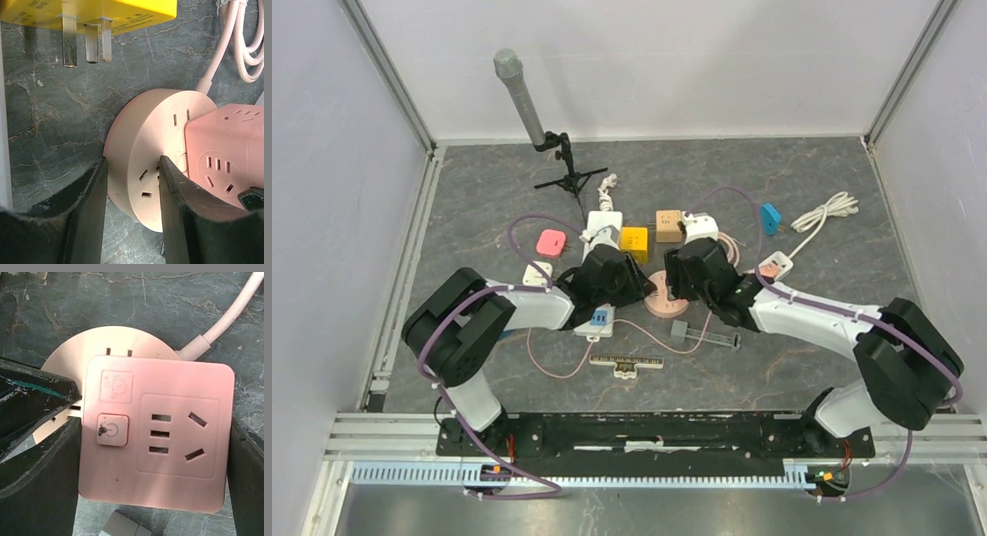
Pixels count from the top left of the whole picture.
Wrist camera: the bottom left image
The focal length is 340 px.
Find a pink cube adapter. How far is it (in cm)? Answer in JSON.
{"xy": [172, 425], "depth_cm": 13.1}
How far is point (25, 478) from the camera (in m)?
0.084
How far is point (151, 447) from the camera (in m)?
0.133
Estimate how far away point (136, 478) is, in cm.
13.2
